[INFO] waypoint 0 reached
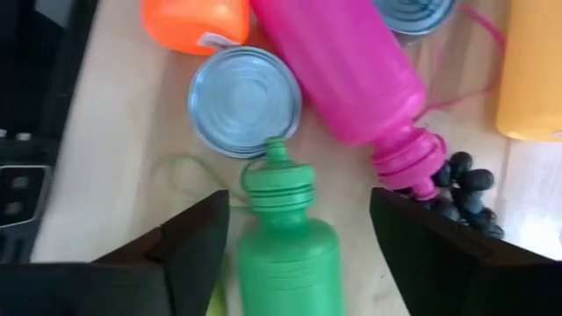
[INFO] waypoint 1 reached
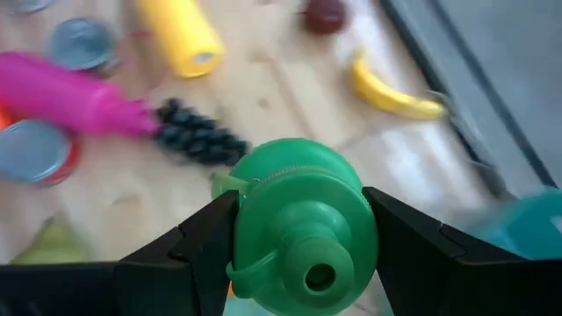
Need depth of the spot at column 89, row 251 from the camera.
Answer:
It's roughly 37.2 centimetres from the lens.
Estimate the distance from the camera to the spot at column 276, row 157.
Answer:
The spot at column 276, row 157 sits about 11.8 centimetres away.
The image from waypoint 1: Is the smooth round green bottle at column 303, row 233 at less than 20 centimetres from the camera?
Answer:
yes
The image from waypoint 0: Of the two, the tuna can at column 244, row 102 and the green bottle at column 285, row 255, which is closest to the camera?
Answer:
That would be the green bottle.
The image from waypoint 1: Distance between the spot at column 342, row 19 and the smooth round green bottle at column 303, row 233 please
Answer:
Straight line: 45.3 centimetres.
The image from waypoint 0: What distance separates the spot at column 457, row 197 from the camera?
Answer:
Estimated at 22.0 centimetres.
